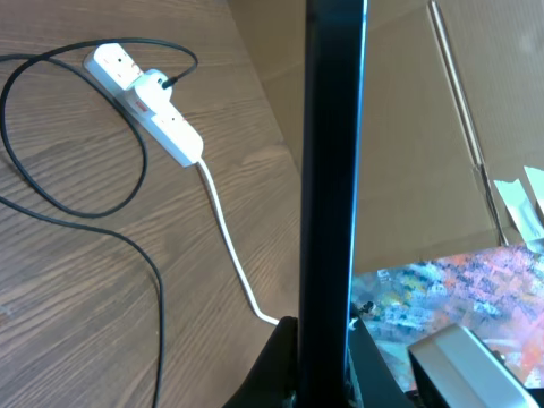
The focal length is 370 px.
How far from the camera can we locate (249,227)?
735mm

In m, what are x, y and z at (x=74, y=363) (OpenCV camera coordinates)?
(-0.203, 0.165, 0.399)

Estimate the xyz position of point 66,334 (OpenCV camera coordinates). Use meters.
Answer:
(-0.211, 0.136, 0.399)

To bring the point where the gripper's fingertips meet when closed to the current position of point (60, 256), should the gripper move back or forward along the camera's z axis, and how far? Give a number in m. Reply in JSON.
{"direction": "forward", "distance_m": 0.322}

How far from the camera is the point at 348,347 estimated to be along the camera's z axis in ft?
0.24

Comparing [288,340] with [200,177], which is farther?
[200,177]

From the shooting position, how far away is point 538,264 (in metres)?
0.87

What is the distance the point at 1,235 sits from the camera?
0.38 m

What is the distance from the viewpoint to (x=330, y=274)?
67mm

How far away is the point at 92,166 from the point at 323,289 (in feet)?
1.57

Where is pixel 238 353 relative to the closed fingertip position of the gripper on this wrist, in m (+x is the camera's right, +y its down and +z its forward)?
(-0.061, 0.210, 0.513)

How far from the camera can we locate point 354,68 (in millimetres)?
60

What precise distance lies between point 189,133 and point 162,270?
0.23 metres

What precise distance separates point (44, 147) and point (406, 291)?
3.072 ft

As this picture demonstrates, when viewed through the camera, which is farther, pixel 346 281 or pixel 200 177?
pixel 200 177

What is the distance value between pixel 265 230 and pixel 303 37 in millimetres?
474

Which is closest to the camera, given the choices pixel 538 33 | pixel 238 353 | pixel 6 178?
pixel 6 178

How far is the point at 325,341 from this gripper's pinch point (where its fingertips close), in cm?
2.7

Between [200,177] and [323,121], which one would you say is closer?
[323,121]

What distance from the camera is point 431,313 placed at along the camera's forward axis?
1030 millimetres

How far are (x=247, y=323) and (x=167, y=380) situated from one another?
189mm

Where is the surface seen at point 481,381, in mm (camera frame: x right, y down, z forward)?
(71, 60, 118)

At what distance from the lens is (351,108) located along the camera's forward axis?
6.1cm

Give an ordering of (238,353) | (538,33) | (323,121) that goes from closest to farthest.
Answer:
(323,121), (238,353), (538,33)

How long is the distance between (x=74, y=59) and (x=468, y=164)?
80.8 centimetres

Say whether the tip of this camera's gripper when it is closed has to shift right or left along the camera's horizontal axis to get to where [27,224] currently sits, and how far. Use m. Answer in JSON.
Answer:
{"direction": "left", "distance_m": 0.257}

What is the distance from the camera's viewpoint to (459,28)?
756mm
